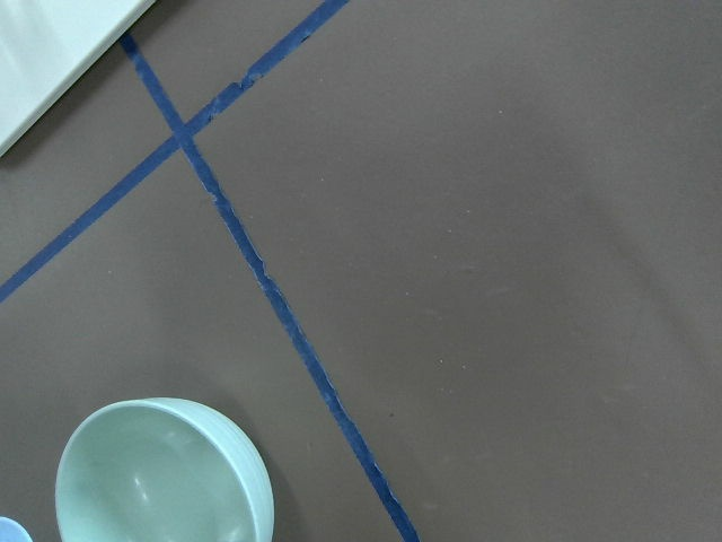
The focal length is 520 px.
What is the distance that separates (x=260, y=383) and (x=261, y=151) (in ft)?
0.46

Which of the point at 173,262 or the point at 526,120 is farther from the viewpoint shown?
the point at 173,262

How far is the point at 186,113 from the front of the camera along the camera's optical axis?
12.91 inches

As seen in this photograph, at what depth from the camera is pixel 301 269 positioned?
1.014ft

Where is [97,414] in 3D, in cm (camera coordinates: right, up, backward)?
(-14.8, -8.1, -29.1)

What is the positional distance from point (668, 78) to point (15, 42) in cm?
41.5

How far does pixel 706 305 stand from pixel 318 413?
0.692ft

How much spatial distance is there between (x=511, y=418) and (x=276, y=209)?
0.581 feet

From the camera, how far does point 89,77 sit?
0.35 m

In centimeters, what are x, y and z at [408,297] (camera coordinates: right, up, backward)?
(2.6, -1.6, -29.0)

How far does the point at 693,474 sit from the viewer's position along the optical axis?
250mm

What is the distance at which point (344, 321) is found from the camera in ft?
0.99

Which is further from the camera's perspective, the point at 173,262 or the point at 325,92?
the point at 173,262

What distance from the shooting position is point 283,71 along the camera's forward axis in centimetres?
30.6

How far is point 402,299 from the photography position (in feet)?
0.95

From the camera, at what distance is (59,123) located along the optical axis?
0.36 m

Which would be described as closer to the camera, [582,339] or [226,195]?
[582,339]

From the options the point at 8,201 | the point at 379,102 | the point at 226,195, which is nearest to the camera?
the point at 379,102

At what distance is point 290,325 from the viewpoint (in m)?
0.31

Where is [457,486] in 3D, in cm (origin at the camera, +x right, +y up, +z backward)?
(5.2, -11.9, -28.6)

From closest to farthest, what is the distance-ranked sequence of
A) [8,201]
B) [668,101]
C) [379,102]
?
[668,101], [379,102], [8,201]

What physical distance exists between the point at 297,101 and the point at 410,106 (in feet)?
0.22

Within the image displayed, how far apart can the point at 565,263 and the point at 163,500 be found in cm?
28.3
